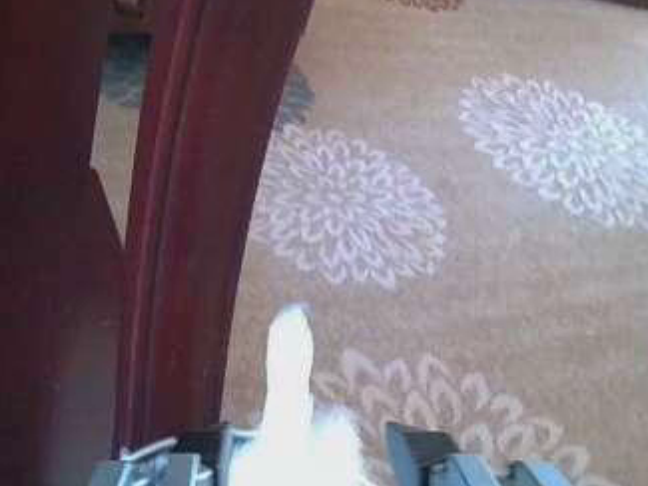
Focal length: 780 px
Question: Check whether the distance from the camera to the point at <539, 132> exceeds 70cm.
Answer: yes

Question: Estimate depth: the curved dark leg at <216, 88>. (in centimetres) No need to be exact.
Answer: 39cm, roughly.

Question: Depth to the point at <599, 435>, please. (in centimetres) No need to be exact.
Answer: Roughly 88cm from the viewpoint.

